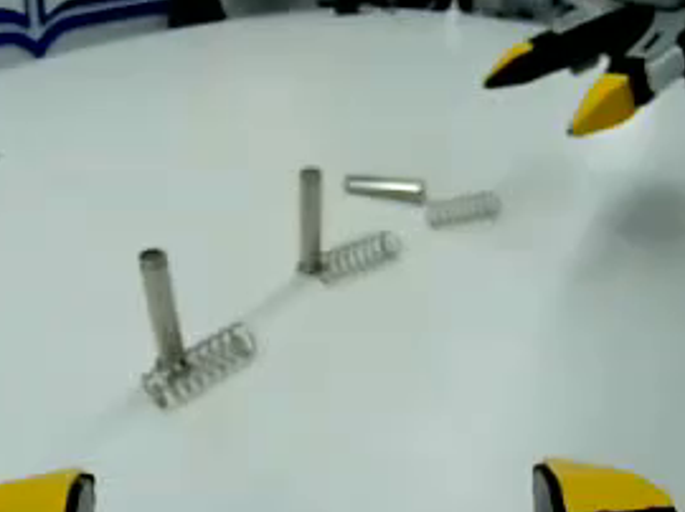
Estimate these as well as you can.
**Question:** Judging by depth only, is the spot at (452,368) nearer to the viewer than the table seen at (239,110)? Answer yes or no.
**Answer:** yes

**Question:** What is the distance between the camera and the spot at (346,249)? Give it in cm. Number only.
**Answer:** 31.2

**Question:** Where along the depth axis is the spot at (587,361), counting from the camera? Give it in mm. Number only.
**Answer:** 238

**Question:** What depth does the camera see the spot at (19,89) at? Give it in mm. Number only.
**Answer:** 714

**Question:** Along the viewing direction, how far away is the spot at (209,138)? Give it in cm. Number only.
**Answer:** 48.8

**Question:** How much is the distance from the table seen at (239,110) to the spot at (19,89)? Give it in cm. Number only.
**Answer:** 43.5

